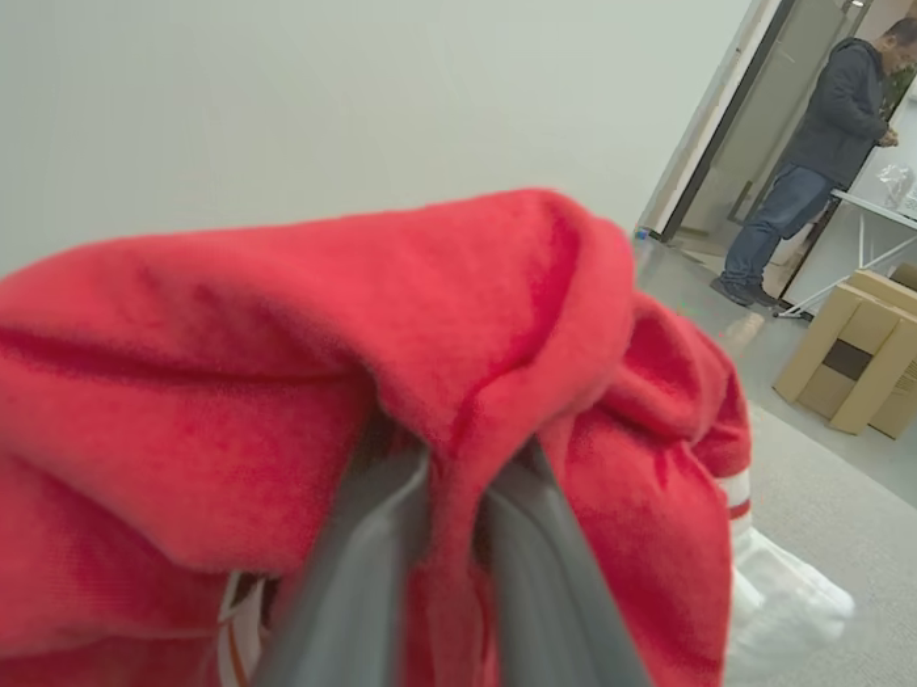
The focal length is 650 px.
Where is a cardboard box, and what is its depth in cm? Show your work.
Position in the image: (865, 341)
Opposite edges: (820, 412), (887, 304)
Size in the image = √((887 − 820)² + (412 − 304)²) = 127 px
Physical size ≈ 46.7 cm
Distance from the camera = focal length × physical size ÷ size in the image = 650 × 46.7 ÷ 127 = 239.0 cm
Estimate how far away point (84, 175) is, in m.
0.55
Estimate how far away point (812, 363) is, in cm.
244.7
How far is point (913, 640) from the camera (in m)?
0.55
